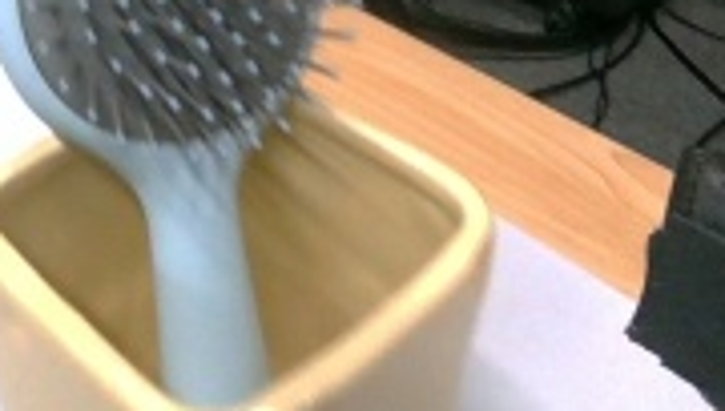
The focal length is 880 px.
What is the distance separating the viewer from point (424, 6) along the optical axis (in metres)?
1.648

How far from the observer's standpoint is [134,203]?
20.0 centimetres

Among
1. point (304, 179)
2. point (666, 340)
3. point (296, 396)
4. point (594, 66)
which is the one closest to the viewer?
point (666, 340)

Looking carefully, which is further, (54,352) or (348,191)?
(348,191)

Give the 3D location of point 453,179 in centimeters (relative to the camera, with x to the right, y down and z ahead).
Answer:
(1.7, -0.5, 17.6)

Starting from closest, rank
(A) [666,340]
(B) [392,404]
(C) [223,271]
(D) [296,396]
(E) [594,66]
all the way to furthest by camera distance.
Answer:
(A) [666,340] < (D) [296,396] < (B) [392,404] < (C) [223,271] < (E) [594,66]

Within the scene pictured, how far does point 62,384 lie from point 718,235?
103 millimetres

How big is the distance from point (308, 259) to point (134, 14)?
0.262 ft

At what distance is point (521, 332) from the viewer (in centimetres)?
29.7

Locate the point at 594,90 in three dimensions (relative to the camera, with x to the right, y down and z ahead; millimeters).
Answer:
(378, -196, 1567)

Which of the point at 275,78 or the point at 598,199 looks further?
the point at 598,199

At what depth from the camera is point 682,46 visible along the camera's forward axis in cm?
168.1

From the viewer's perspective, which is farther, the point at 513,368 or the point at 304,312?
the point at 513,368

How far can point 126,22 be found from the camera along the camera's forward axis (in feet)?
0.523

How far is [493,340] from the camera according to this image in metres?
0.294

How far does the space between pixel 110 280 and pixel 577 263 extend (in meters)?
0.198

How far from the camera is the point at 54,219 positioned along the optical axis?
0.179 metres

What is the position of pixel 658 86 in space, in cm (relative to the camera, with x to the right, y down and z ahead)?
(48.5, -20.4, 158.8)

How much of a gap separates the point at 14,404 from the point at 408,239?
0.294ft

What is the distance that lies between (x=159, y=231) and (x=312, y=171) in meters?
0.040

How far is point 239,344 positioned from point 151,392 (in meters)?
0.052

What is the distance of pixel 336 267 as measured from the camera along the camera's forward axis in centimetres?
21.0

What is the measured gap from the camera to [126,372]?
134 millimetres
